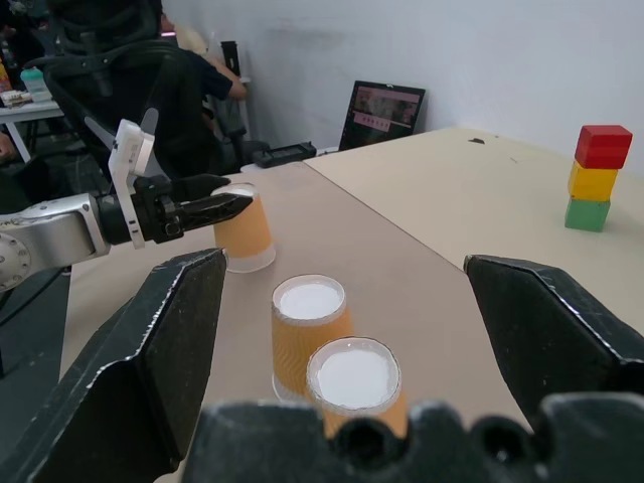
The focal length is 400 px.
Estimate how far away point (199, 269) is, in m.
0.082
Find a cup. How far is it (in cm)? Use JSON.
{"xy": [354, 381], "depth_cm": 20.7}
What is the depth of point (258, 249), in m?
0.437
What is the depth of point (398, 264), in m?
0.439
